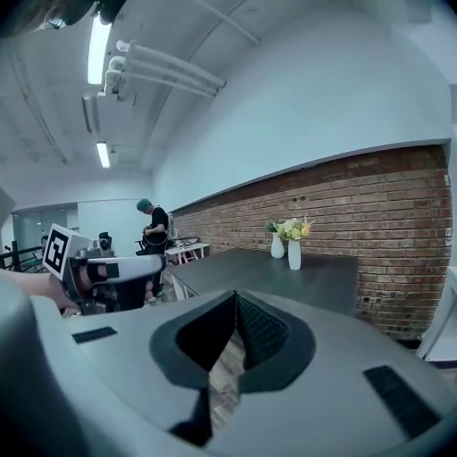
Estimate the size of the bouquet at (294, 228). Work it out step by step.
True span ≈ 18.4 cm
Opposite edges: (277, 230), (310, 228)
Apparent span = √((310 − 277)² + (230 − 228)²) = 33 px
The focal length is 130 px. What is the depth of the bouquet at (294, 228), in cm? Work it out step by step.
Distance = focal length × true span / apparent span = 130 × 18.4 / 33 = 72.5 cm
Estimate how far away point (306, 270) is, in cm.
74.2
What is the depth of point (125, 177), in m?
3.407
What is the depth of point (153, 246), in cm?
177.3
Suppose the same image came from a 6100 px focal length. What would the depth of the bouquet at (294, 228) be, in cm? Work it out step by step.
Distance = focal length × true span / apparent span = 6100 × 18.4 / 33 = 3401.2 cm
